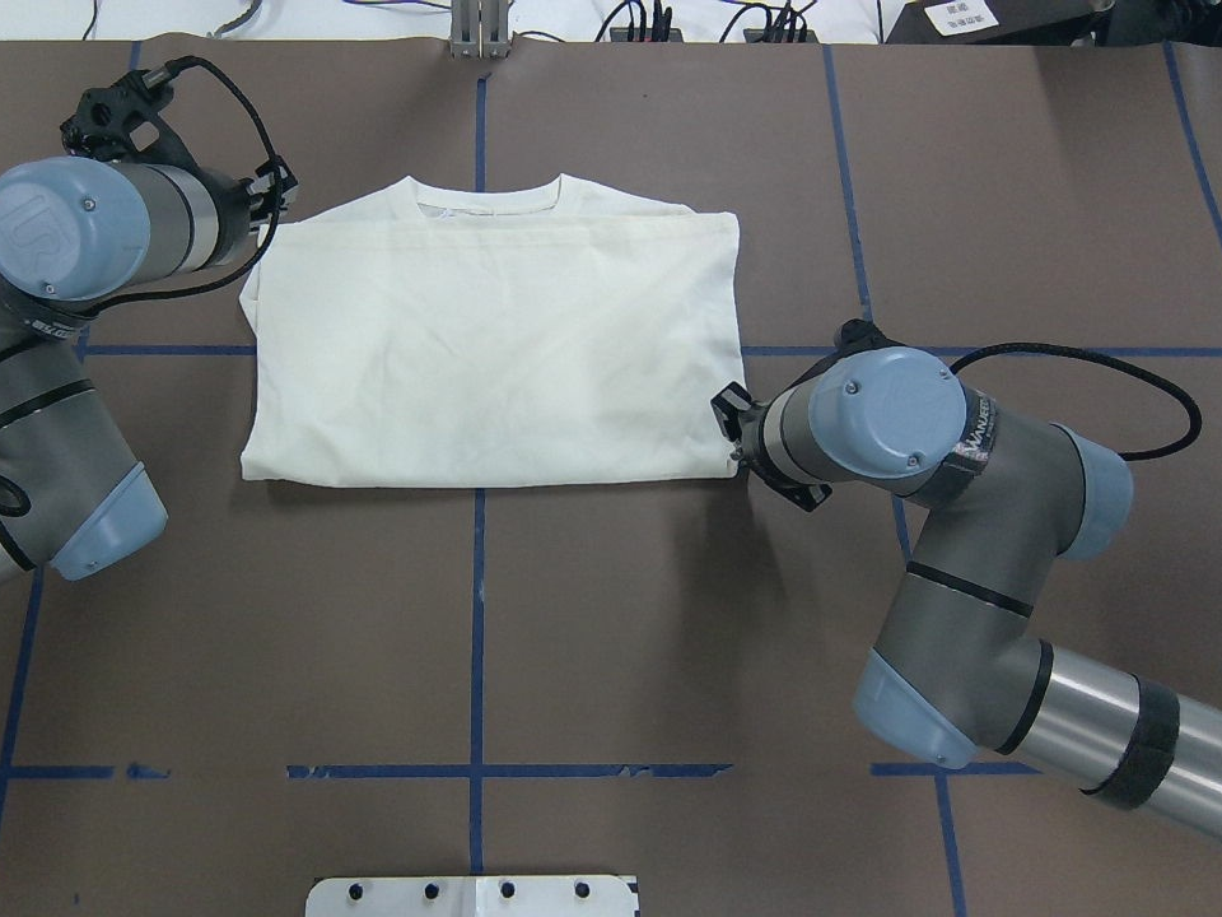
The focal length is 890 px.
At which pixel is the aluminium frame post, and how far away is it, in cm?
(479, 28), 99.3 cm
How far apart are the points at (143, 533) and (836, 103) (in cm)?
88.8
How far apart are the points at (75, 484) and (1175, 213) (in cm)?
112.2
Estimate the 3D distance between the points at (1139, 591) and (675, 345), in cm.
48.2
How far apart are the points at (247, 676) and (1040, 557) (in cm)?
61.9
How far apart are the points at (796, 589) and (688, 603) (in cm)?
10.1
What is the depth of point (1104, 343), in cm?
91.3
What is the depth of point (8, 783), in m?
0.752
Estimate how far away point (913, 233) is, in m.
0.953
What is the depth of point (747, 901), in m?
0.728
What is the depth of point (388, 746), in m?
0.763
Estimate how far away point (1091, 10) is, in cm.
114.3
